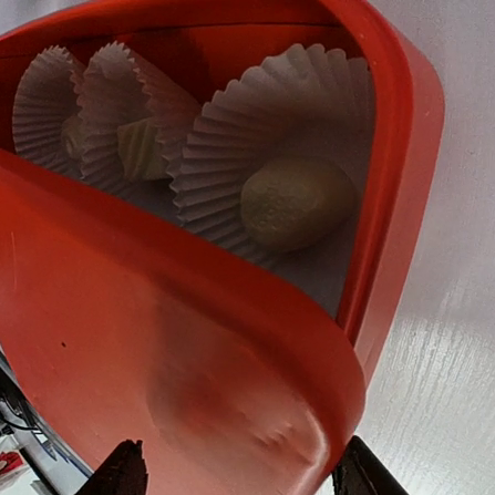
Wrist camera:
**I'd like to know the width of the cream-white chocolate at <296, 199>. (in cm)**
about 3.4 cm

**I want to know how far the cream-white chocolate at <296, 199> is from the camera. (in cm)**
about 10.5 cm

